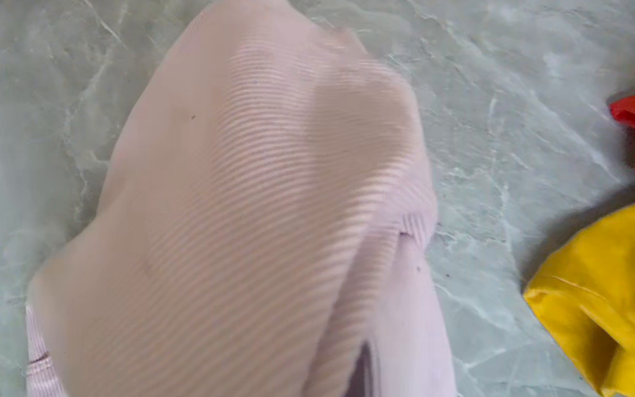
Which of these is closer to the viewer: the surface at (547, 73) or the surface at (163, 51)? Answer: surface at (163, 51)
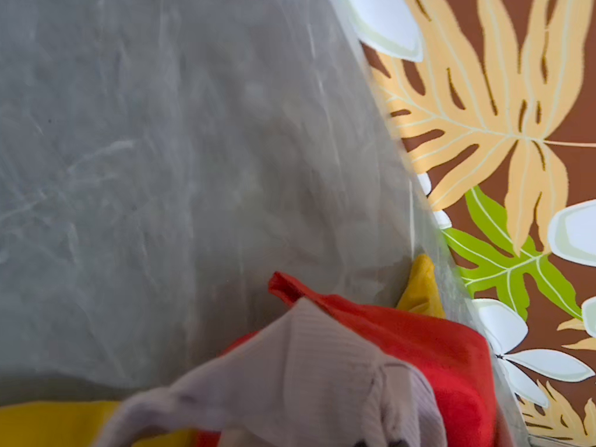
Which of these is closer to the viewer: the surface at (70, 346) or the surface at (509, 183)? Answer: surface at (70, 346)
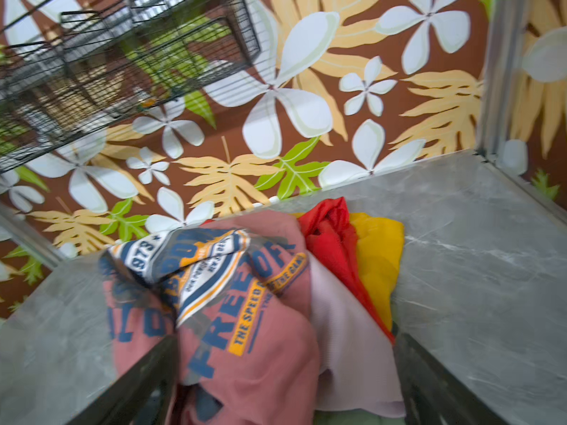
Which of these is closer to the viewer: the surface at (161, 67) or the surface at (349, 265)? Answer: surface at (349, 265)
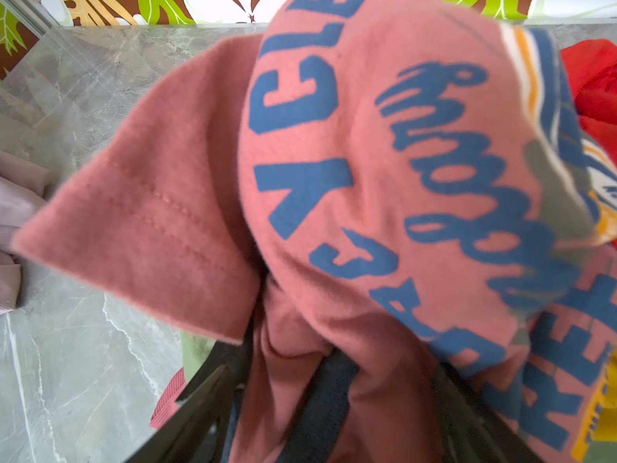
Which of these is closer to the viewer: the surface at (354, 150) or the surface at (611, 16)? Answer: surface at (354, 150)
